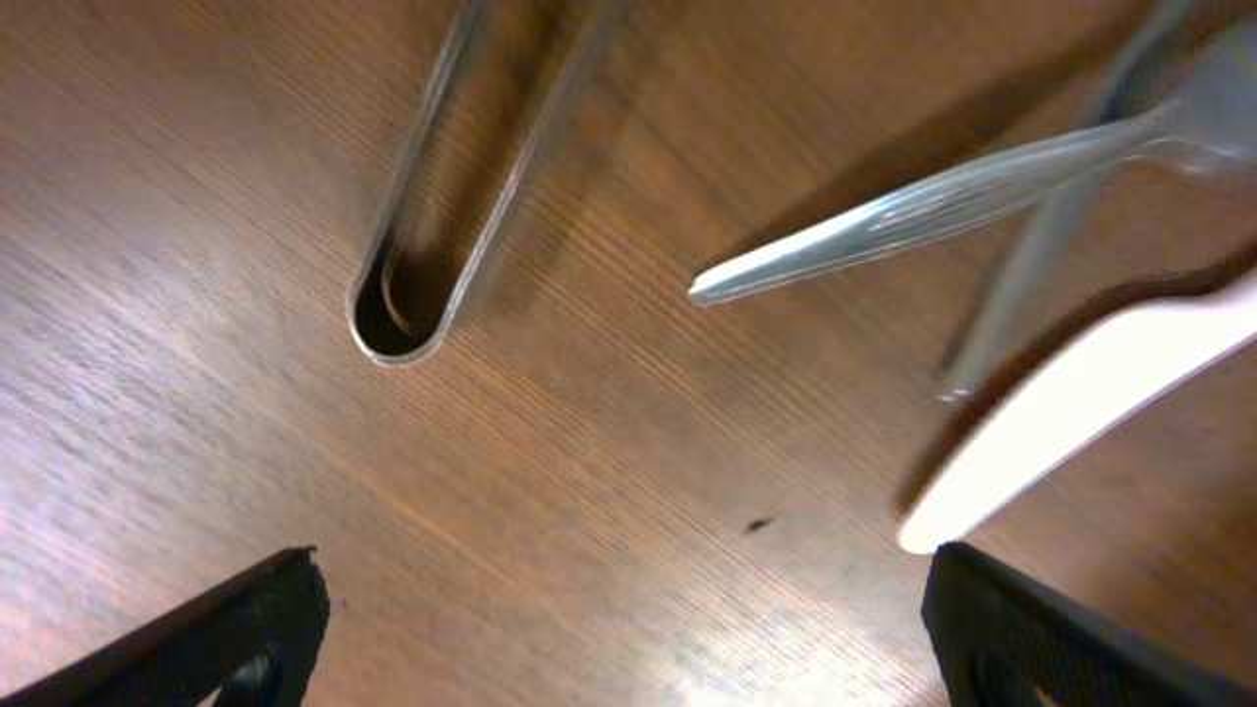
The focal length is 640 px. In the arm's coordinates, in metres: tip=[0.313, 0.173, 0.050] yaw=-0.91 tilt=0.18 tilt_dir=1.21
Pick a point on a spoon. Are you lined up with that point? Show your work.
Spoon: pixel (1193, 134)
Where the gripper would land: (651, 415)
Error right in the image ≈ 0.109 m
Error up in the image ≈ 0.066 m
Image right, in the arm's axes = (cos(yaw), sin(yaw)) = (cos(-0.91), sin(-0.91)) = (0.614, -0.790)
Image up, in the arm's axes = (-sin(yaw), cos(yaw)) = (0.790, 0.614)
Move = error right · image right + error up · image up = 0.109 · (0.614, -0.790) + 0.066 · (0.790, 0.614) = (0.119, -0.046) m
Target = tip + move = (0.313, 0.173) + (0.119, -0.046) = (0.432, 0.127) m
Distance to move = √(0.119² + (-0.046)²) = 0.128 m
Lined up (within 0.02 m)? 0.128 ≥ 0.02, so no
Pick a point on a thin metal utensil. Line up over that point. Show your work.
Thin metal utensil: pixel (395, 344)
Where the gripper would land: (651, 415)
Error right in the image ≈ -0.063 m
Error up in the image ≈ 0.016 m
Image right, in the arm's axes = (cos(yaw), sin(yaw)) = (cos(-0.91), sin(-0.91)) = (0.614, -0.790)
Image up, in the arm's axes = (-sin(yaw), cos(yaw)) = (0.790, 0.614)
Move = error right · image right + error up · image up = -0.063 · (0.614, -0.790) + 0.016 · (0.790, 0.614) = (-0.026, 0.060) m
Target = tip + move = (0.313, 0.173) + (-0.026, 0.060) = (0.287, 0.233) m
Distance to move = √((-0.026)² + 0.060²) = 0.065 m
Lined up before moving (within 0.02 m)? 0.065 ≥ 0.02, so no
